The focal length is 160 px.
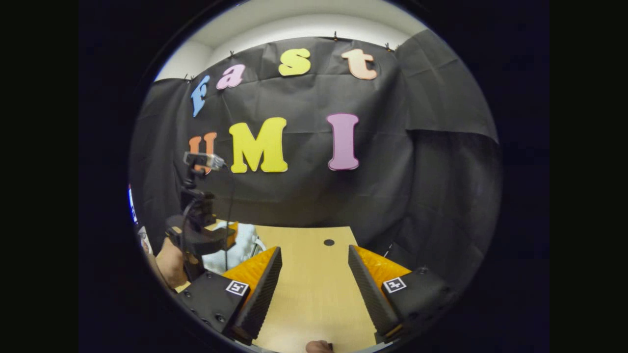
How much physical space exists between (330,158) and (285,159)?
243mm

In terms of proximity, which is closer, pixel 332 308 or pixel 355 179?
pixel 332 308

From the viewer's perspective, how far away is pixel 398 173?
0.873 m

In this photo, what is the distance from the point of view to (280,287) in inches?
20.97

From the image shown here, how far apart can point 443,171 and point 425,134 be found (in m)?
0.283

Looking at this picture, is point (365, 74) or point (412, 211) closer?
point (365, 74)

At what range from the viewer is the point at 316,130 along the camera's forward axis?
791 millimetres

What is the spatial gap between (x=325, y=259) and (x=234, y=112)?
1061 millimetres

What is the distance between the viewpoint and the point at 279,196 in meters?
0.900

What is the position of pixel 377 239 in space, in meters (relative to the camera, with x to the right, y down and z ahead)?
(0.453, 0.381, 1.020)

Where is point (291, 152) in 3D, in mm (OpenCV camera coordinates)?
(-112, -237, 831)

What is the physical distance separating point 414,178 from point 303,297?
0.988 m

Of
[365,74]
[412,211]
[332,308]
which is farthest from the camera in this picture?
[412,211]

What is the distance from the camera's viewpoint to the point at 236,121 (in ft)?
2.608

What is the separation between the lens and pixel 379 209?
0.940 meters

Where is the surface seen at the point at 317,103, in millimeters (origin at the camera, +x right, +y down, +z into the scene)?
(26, -532, 748)

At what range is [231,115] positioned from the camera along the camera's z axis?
0.786 m

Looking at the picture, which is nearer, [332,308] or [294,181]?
[332,308]

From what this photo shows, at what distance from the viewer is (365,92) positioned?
719 millimetres

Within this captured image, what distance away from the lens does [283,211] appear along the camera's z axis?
3.059 feet

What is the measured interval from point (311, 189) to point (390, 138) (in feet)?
1.898

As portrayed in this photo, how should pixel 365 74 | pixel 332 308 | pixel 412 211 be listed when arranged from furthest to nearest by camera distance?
pixel 412 211, pixel 365 74, pixel 332 308

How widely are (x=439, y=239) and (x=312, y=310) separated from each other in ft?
2.730
